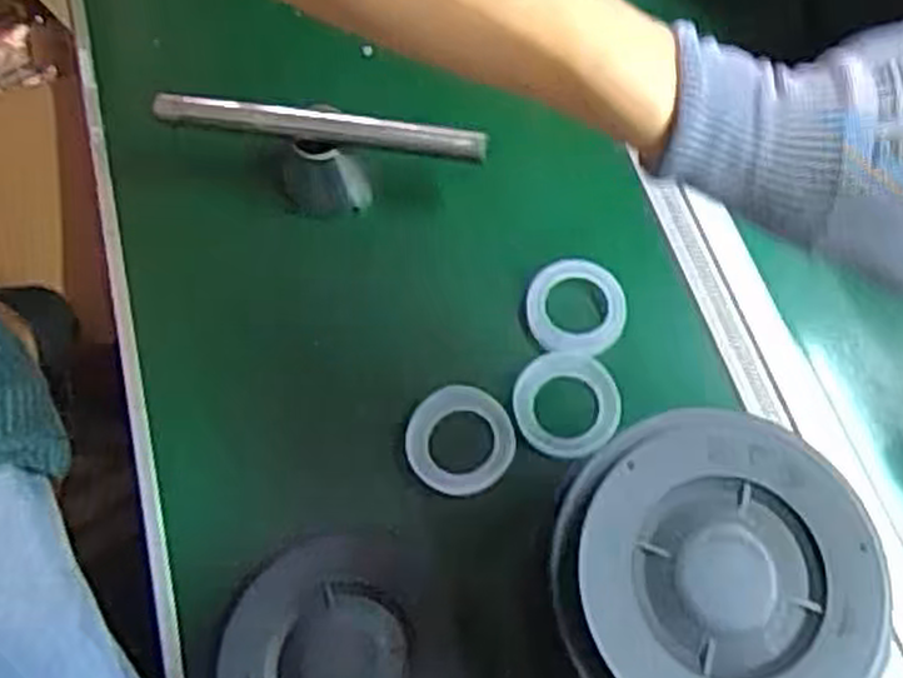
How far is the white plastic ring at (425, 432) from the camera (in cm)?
51.7
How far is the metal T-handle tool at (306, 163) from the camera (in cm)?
57.9
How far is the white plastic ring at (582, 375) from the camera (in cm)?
52.4
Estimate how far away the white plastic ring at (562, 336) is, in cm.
55.1
